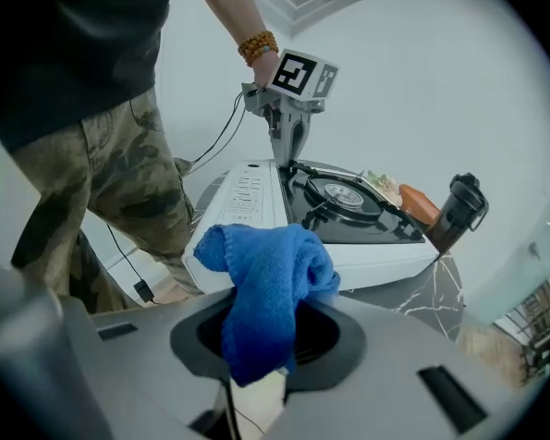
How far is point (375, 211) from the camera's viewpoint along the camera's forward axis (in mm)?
189

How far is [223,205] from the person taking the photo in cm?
14.9

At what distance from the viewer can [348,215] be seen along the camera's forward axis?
164mm

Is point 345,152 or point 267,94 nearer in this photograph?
point 267,94

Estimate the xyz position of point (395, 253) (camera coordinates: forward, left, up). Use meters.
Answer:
(0.123, -0.131, -0.037)

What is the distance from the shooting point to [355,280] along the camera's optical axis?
13.1 centimetres

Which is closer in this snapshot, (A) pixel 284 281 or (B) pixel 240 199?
(A) pixel 284 281

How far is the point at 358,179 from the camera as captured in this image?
29.9 centimetres

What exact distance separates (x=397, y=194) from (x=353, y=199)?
327mm

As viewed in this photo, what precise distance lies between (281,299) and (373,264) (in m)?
0.101

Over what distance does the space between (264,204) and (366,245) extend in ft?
0.388

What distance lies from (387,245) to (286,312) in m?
0.137

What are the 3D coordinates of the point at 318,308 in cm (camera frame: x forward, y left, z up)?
(7.1, -2.5, -5.1)

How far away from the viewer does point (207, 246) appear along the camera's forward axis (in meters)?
0.096

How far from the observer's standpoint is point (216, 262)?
9.5cm

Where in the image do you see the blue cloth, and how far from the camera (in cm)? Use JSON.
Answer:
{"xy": [267, 276], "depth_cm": 7.4}

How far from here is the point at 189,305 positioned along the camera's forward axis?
65 millimetres

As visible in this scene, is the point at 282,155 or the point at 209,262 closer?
the point at 209,262
